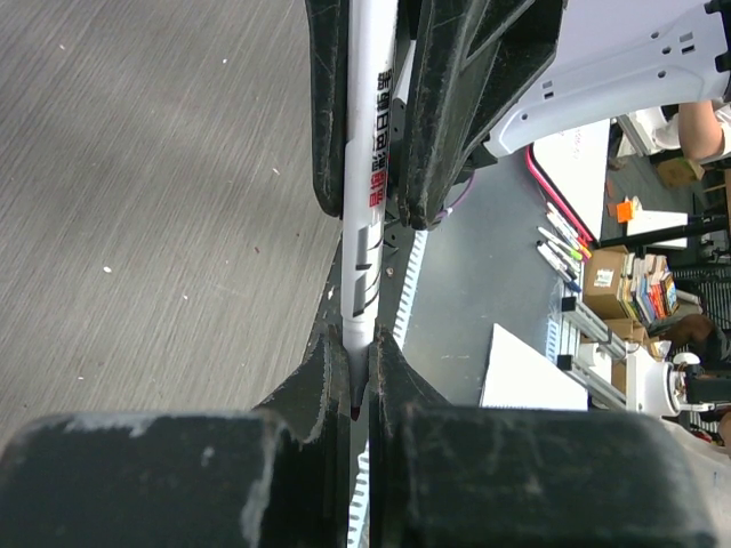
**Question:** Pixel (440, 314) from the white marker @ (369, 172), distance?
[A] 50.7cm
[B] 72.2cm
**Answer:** A

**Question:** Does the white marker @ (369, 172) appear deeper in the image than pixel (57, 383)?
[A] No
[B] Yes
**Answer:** A

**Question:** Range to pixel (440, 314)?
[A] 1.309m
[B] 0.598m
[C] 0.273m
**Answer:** B

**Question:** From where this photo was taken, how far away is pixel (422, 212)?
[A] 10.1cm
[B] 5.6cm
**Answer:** A

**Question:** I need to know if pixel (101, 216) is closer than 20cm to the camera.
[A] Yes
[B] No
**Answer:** B

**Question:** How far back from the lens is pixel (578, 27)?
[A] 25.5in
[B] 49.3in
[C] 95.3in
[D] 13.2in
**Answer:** A

